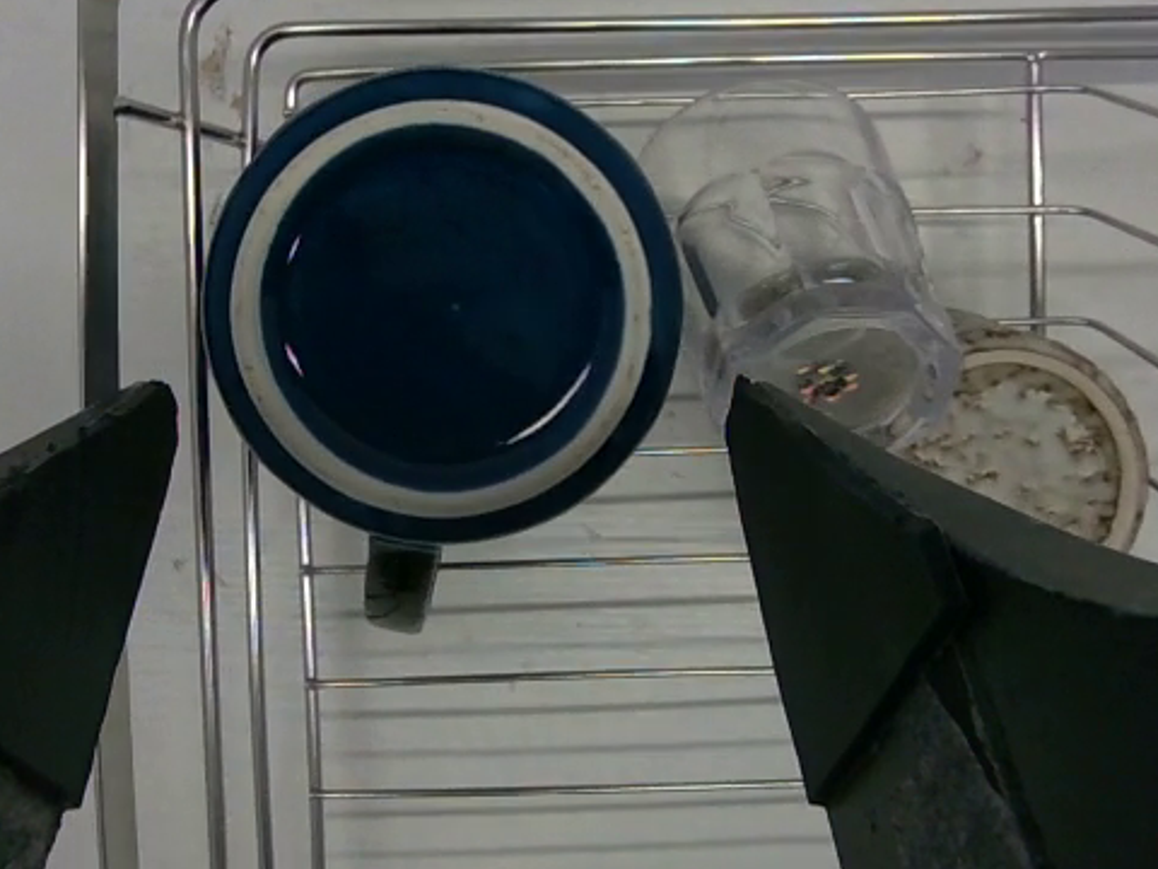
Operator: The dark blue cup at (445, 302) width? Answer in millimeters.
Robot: 80 millimeters
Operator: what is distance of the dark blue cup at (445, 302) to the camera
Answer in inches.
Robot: 6.3 inches
